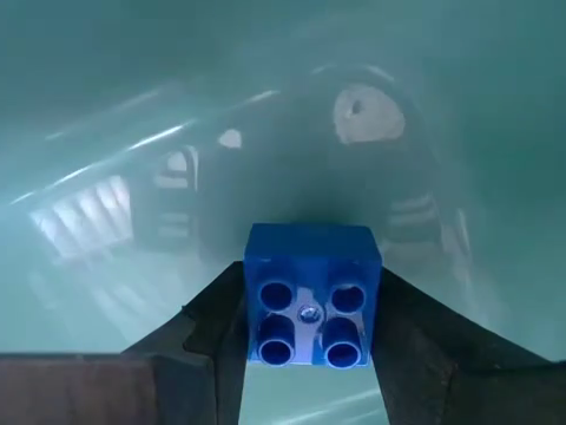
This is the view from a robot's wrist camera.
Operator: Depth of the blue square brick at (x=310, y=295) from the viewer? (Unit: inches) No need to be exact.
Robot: That's 3 in.
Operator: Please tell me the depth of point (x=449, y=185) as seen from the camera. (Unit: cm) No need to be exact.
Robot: 11 cm, roughly.
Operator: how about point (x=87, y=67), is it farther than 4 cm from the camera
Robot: Yes
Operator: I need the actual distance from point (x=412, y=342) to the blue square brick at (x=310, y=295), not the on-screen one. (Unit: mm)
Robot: It comes to 24 mm.
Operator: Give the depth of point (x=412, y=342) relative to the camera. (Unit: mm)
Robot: Looks like 73 mm.
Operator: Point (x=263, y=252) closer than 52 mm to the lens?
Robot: No
